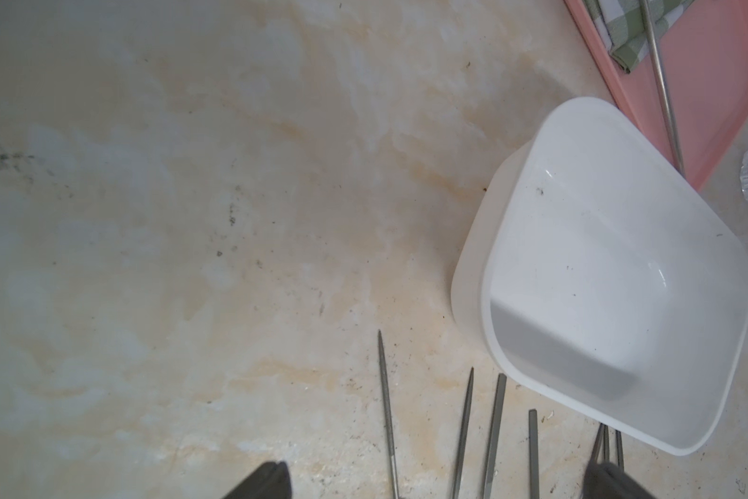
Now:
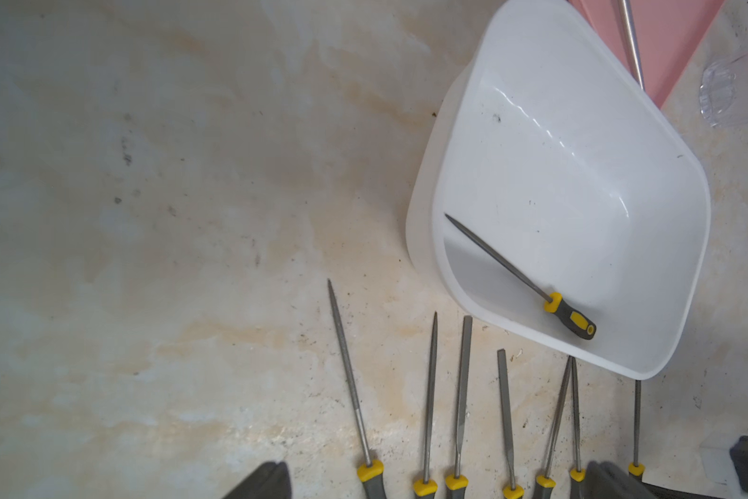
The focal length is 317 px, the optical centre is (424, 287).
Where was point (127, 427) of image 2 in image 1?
[195, 450]
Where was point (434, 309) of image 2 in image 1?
[471, 365]
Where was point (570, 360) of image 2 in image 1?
[602, 427]
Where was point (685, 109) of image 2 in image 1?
[726, 187]
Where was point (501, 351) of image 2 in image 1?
[532, 411]
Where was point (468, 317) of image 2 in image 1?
[502, 375]
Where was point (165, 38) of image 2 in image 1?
[274, 127]
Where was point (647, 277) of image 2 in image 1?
[685, 351]
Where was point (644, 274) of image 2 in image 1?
[682, 348]
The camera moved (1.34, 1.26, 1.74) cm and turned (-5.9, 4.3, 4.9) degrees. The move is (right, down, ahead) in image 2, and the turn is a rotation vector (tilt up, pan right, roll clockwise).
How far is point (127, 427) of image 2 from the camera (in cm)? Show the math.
Match in image 1: (195, 450)
Lens distortion: small, but non-square pixels can throw off triangulation
Depth ≈ 15.2 cm
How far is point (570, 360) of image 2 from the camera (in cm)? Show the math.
Match in image 1: (602, 427)
Lens distortion: small, but non-square pixels can throw off triangulation
Depth ≈ 29.2 cm
